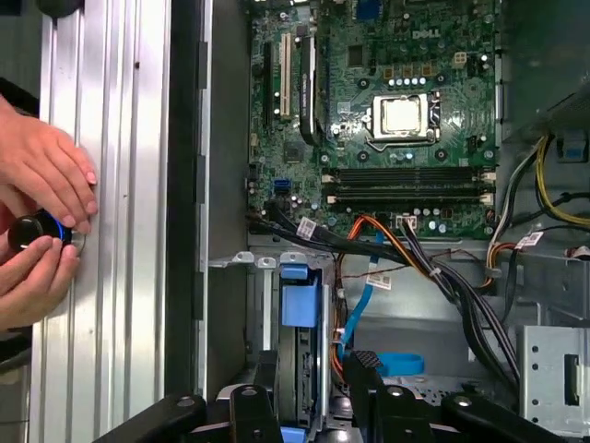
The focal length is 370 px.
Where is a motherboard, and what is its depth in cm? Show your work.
Position in the image: (373, 122)
Opposite edges: (251, 115), (495, 119)
Span in the image = √((495 - 251)² + (119 - 115)²) = 244 px
Actual span ≈ 24.4 cm
Distance = focal length · actual span / span in the image = 370 · 24.4 / 244 = 37.0 cm
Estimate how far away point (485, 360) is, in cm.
24.6
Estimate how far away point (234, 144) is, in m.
0.34
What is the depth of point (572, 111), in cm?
26.5
